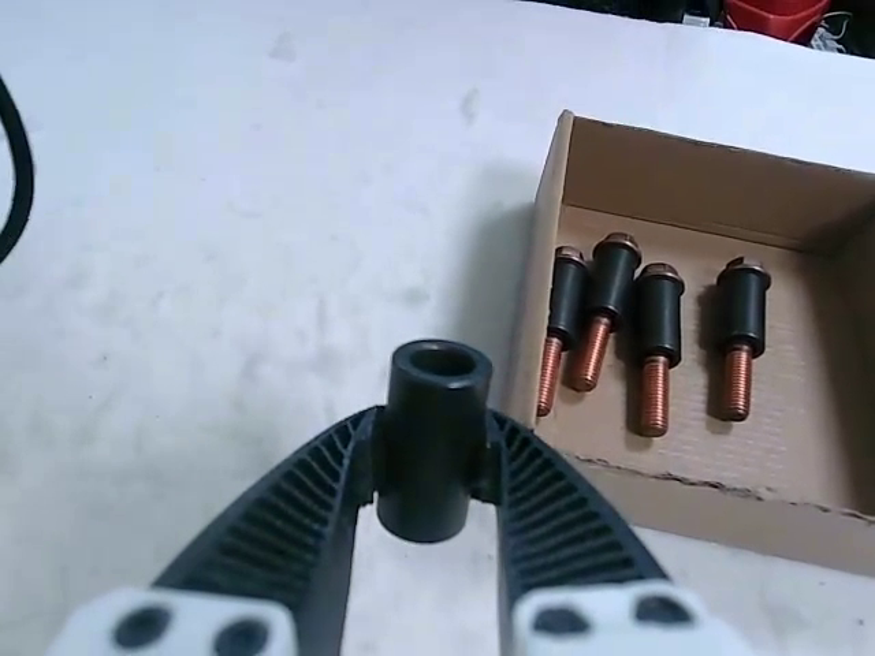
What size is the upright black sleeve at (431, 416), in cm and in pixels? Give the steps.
Real size ≈ 4.3 cm
Endpoints: (424, 543), (436, 340)
Apparent size = sqrt((436 - 424)^2 + (543 - 340)^2) = 203 px
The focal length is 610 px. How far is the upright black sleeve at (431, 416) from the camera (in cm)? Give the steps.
Distance = focal length * real size / apparent size = 610 * 4.3 / 203 = 12.9 cm
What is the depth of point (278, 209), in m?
0.277
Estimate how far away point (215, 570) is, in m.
0.083
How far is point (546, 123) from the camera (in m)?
0.326
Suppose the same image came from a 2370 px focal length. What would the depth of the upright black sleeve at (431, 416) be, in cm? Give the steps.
Distance = focal length * real size / apparent size = 2370 * 4.3 / 203 = 50.2 cm
